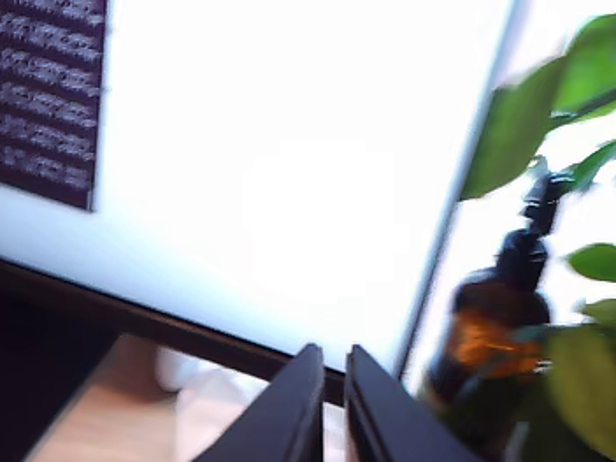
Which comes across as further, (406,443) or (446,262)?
(446,262)

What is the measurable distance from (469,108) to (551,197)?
0.139 meters

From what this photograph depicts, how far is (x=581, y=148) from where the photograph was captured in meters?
0.427

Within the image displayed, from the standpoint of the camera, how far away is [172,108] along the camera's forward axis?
1.090 feet

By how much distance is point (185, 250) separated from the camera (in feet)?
1.194

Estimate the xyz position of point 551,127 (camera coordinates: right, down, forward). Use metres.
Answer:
(0.096, -0.041, 0.311)

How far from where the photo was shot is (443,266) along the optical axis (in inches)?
13.13

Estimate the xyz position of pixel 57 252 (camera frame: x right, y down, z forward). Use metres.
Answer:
(-0.120, 0.010, 0.386)

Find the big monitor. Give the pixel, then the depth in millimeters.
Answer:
(272, 39), 306 millimeters

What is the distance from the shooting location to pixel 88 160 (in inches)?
14.03

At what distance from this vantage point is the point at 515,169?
33.3 cm

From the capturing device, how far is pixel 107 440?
47.7cm

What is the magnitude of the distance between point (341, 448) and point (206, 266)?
0.135 meters

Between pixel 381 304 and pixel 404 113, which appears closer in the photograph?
pixel 404 113

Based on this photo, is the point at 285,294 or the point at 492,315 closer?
the point at 285,294

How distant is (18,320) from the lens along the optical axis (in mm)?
536

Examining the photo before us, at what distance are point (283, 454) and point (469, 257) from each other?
15.78 inches

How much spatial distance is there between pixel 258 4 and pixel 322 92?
0.135 ft
